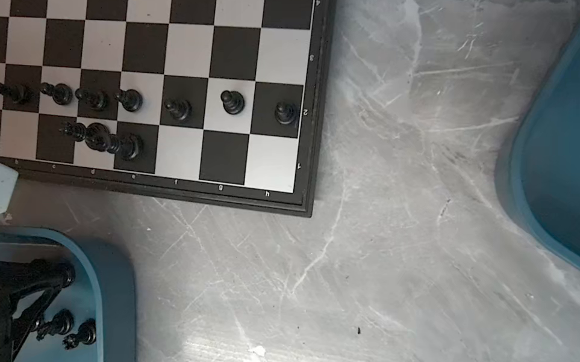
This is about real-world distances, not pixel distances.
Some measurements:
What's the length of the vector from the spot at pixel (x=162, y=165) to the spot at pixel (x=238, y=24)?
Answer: Roughly 0.112m.
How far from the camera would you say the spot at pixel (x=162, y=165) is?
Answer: Roughly 0.305m.
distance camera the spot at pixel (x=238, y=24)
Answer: Roughly 0.302m.
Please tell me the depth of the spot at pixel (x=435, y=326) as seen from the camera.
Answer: Roughly 0.290m.
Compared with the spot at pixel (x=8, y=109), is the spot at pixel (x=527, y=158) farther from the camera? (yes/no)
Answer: No.
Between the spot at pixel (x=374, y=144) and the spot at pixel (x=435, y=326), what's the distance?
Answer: Roughly 0.130m.
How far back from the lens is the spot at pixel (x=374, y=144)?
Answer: Roughly 0.303m.
